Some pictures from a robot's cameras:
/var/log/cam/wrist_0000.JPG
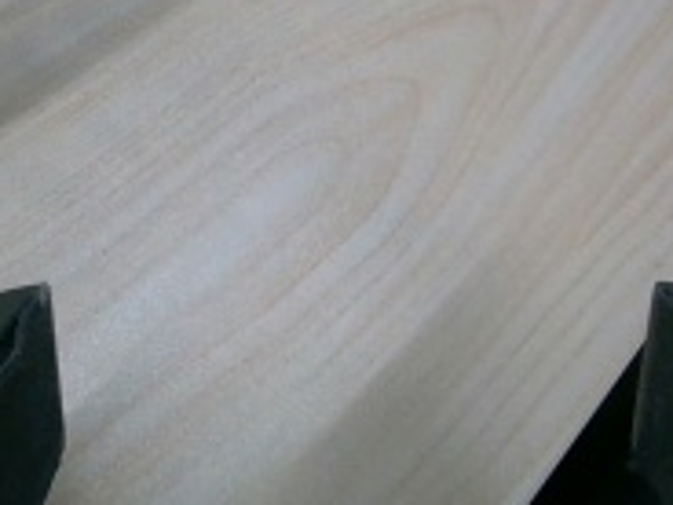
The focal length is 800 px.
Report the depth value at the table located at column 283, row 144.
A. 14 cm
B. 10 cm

A.

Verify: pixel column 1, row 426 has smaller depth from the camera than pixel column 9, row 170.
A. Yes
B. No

A.

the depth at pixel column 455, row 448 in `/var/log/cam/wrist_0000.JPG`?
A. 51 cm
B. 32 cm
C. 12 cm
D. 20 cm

C.

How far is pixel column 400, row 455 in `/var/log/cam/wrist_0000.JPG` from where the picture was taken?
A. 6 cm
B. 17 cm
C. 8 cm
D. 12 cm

D.

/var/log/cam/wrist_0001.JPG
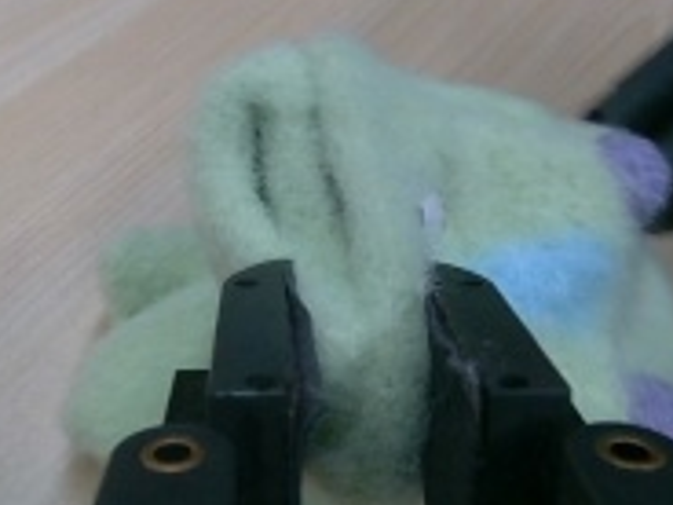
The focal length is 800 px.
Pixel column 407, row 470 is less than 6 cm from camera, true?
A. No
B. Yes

A.

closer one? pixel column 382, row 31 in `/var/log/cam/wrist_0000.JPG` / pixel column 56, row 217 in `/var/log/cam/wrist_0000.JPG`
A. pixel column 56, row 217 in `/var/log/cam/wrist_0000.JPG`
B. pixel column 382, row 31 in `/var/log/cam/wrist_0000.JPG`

A.

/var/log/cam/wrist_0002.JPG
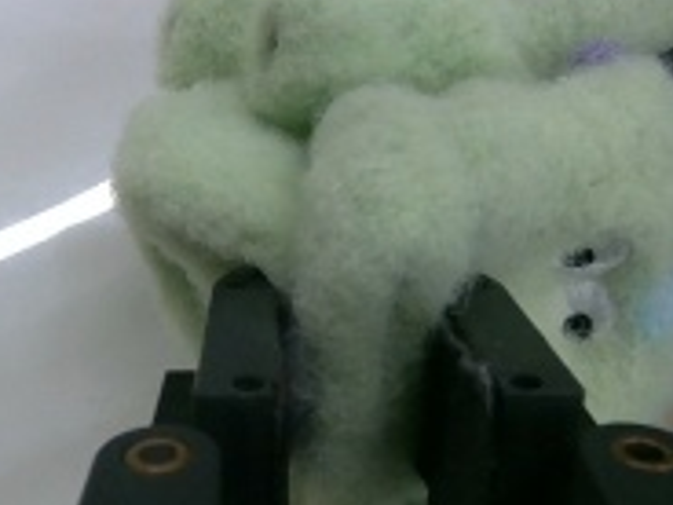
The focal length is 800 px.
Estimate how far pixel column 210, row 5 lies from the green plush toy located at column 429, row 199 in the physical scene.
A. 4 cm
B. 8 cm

A.

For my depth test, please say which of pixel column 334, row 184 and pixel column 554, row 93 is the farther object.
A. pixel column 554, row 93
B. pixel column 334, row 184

A.

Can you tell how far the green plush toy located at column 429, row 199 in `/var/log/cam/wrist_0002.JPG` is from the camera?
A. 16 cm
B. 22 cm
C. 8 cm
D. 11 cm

C.

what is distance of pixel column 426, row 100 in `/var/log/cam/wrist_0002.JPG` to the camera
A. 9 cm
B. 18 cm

A.

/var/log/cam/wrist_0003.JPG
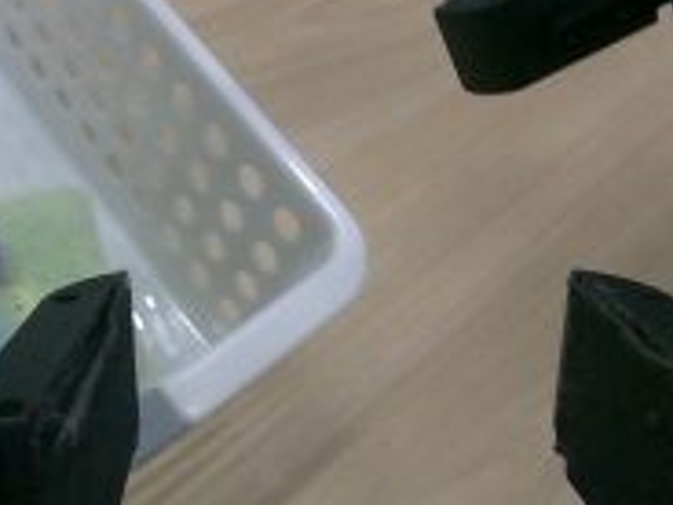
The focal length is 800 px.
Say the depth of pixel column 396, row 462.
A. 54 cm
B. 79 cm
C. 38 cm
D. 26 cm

D.

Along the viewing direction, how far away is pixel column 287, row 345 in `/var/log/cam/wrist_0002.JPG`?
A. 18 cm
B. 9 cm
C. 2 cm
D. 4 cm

B.

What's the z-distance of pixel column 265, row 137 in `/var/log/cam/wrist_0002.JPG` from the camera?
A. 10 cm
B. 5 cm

A.

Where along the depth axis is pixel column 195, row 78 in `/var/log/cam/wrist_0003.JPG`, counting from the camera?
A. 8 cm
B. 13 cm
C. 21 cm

C.

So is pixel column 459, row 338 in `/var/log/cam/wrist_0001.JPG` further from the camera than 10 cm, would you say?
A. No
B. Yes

A.

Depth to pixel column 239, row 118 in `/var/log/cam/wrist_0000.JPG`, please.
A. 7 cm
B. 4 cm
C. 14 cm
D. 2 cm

C.

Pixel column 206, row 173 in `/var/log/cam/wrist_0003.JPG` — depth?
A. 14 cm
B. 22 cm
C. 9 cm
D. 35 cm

B.

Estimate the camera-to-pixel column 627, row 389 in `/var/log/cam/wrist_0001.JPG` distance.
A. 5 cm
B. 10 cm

B.

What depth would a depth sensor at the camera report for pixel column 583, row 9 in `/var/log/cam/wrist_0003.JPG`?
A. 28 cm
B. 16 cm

B.

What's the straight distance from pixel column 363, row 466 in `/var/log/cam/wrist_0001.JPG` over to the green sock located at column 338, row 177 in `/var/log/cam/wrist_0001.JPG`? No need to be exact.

4 cm

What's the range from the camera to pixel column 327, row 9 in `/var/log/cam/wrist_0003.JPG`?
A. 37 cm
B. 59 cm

A.

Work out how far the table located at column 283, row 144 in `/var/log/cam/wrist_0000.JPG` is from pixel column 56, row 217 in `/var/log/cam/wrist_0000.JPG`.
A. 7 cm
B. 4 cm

B.

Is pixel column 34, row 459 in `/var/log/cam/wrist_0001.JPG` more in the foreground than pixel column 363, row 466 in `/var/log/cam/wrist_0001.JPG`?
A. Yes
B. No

B.

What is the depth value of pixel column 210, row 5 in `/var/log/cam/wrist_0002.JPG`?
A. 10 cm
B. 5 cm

A.

